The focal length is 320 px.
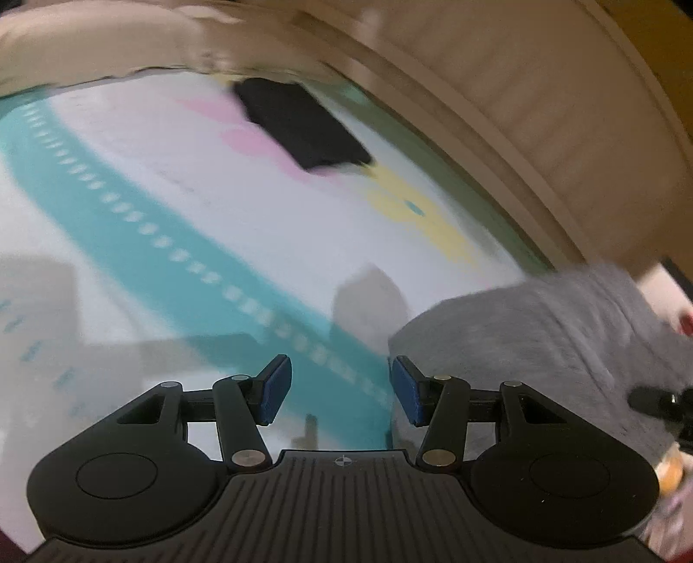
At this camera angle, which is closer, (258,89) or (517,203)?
(258,89)

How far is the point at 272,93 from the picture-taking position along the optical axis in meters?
0.508

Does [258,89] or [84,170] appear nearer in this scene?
[84,170]

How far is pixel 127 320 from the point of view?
7.23 inches

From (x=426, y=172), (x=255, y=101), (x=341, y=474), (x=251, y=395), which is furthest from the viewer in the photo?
(x=426, y=172)

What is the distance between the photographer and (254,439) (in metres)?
0.067

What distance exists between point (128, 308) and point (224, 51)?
0.658 meters

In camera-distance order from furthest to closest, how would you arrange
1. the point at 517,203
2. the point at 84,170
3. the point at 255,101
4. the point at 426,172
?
1. the point at 517,203
2. the point at 426,172
3. the point at 255,101
4. the point at 84,170

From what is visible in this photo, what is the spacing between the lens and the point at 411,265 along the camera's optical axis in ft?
1.493

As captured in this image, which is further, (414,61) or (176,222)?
(414,61)

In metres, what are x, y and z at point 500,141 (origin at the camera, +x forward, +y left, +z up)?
(0.984, -0.571, 0.528)

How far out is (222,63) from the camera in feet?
1.788

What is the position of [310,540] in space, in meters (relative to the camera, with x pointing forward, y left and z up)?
(0.040, 0.005, -0.041)

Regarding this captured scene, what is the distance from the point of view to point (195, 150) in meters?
0.345

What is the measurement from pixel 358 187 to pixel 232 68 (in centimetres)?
43.3

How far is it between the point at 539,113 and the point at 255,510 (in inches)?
52.23

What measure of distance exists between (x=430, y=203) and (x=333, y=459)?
0.716 m

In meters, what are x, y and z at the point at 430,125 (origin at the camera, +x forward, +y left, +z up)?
(1.039, -0.318, 0.588)

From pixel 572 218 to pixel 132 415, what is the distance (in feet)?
4.500

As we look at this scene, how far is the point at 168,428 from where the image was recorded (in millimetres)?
65

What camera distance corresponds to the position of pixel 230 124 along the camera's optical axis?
43.4 cm

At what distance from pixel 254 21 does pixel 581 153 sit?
1.258 meters

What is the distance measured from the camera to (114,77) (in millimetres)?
333
